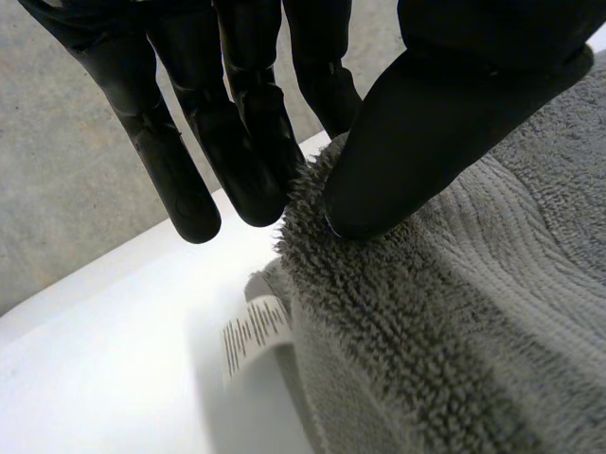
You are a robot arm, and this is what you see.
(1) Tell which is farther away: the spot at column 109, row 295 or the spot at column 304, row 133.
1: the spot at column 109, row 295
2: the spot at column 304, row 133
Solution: 2
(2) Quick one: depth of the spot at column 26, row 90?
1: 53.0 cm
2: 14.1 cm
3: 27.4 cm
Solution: 1
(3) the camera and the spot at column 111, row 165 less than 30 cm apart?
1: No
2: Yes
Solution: 1
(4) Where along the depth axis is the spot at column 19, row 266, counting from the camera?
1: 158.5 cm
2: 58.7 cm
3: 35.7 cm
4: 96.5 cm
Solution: 2
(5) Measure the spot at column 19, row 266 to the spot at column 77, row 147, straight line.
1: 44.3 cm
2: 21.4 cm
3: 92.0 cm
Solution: 2
